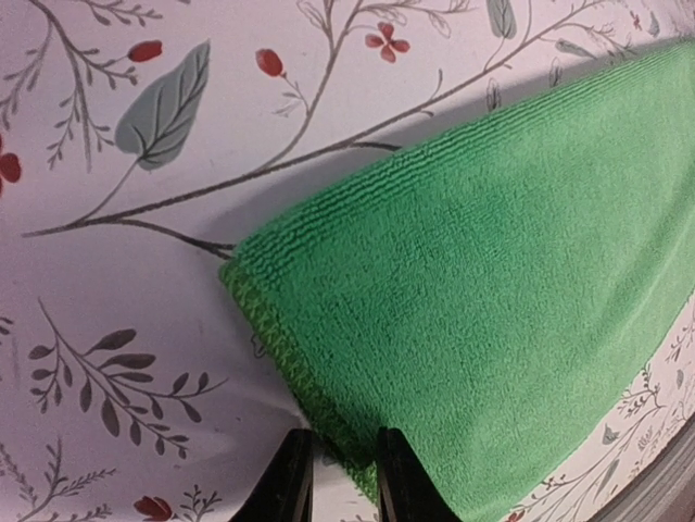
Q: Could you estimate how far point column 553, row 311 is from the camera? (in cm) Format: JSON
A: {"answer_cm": 11.2}
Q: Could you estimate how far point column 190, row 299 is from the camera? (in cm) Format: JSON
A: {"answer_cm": 8.2}
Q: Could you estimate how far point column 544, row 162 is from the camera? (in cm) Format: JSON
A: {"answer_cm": 10.2}
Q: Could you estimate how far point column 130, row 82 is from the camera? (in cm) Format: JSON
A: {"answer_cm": 7.1}
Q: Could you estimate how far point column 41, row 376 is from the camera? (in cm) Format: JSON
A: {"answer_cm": 7.1}
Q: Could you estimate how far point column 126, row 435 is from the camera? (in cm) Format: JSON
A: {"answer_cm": 7.9}
